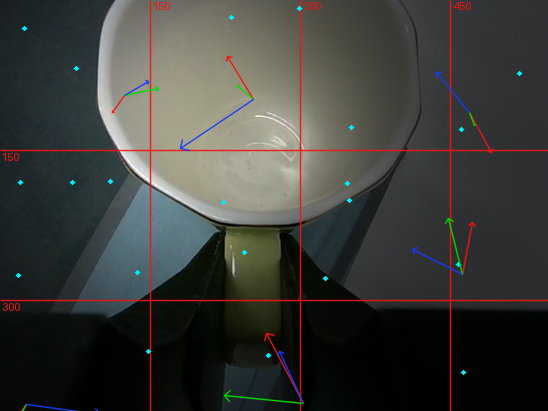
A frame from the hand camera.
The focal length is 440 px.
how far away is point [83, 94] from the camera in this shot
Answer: Roughly 21.9 cm.
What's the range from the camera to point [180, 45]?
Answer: Around 12.4 cm.
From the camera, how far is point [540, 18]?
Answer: Looks like 26.8 cm.
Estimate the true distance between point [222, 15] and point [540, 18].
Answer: It comes to 23.5 cm.
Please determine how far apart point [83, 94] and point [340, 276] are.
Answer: It comes to 16.2 cm.
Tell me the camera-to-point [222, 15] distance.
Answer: 12.5 cm.
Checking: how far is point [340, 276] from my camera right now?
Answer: Approximately 23.2 cm.
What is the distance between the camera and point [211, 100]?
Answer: Roughly 14.3 cm.
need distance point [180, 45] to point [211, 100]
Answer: ~2.4 cm
